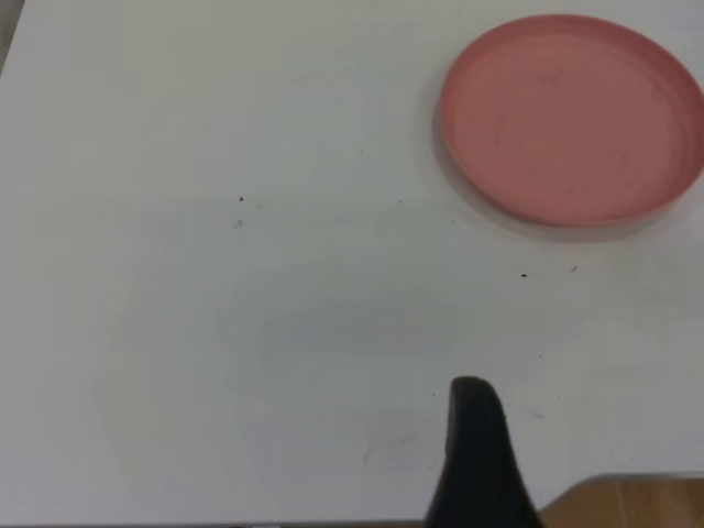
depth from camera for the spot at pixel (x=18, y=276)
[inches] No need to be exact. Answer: 18
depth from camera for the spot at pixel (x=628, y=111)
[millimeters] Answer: 526
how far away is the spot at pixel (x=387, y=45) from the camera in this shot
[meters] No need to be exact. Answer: 0.56
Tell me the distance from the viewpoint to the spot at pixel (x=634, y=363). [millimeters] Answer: 437
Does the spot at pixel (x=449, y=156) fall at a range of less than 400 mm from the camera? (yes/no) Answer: no
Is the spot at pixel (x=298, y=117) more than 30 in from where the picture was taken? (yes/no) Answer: no
